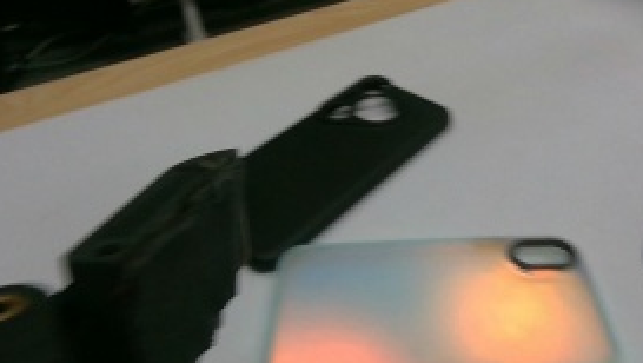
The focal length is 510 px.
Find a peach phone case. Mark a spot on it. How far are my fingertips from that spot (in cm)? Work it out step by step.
Where the fingertips would meet: at (443, 197), depth ~ 11.4 cm
Peach phone case: at (436, 317), depth ~ 23.2 cm
Ahead = object depth - fingertip depth = 23.2 - 11.4 = 11.8 cm
Right of the fingertips ~ 0.7 cm
Down from the fingertips ~ 6.2 cm
Total distance = sqrt(ahead**2 + right**2 + down**2) = sqrt(11.8**2 + 0.7**2 + 6.2**2) = 13.3 cm
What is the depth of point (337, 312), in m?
0.232
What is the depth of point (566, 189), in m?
0.295
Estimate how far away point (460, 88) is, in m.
0.376
